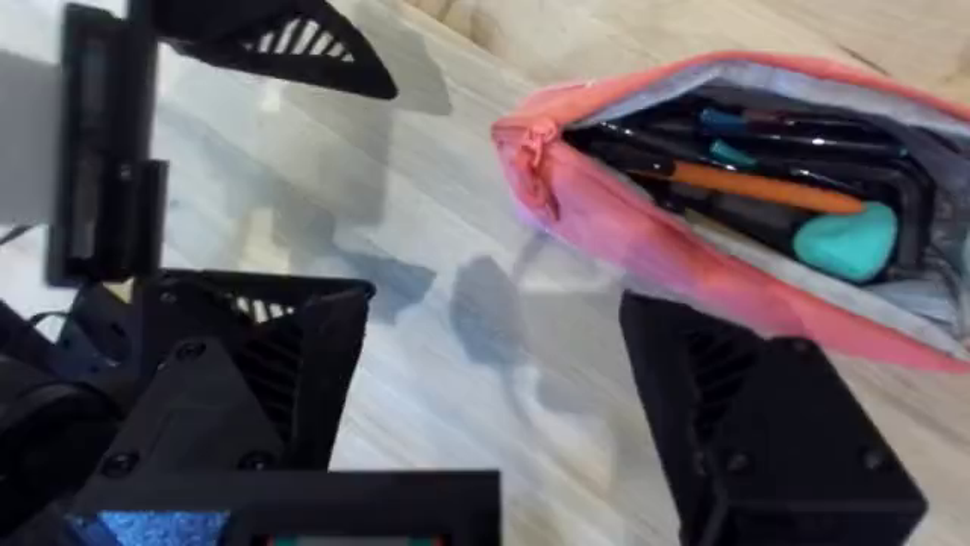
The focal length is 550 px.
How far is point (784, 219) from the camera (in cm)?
26.8
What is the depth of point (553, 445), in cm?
34.2
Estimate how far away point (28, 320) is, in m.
0.445
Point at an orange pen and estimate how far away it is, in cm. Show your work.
Pixel: (758, 191)
Opposite edges: (604, 155), (861, 210)
Span in pixels = √((861 - 604)² + (210 - 155)²) = 263 px
Real span ≈ 11.9 cm
Depth = focal length × real span / span in pixels = 550 × 11.9 / 263 = 24.9 cm
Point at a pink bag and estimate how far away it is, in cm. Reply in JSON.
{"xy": [713, 288], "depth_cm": 24.3}
